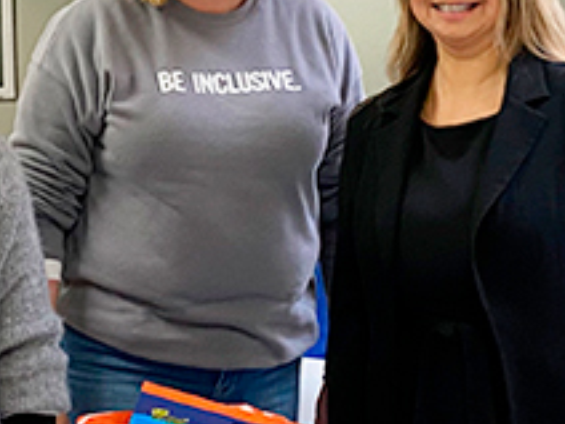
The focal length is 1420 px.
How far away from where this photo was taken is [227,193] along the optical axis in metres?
2.26

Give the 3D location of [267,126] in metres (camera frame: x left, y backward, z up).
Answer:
(0.03, -2.27, 0.14)

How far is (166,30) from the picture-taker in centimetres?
229

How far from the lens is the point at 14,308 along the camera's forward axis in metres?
1.80

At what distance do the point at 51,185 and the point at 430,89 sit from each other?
641mm

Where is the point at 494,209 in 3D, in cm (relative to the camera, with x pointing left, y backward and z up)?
(-28, -192, 0)

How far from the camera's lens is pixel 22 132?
7.61ft

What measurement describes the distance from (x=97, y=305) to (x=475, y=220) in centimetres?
70

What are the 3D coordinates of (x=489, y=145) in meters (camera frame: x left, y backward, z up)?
(-0.27, -1.96, 0.09)

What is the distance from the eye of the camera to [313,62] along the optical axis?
2.37 metres

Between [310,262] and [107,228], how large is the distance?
0.35m

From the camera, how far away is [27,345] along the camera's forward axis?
181 cm

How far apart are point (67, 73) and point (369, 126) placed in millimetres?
519

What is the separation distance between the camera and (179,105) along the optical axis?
88.3 inches

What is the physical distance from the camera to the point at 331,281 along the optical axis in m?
2.13

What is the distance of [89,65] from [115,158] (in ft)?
0.52

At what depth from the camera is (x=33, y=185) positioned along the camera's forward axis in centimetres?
230
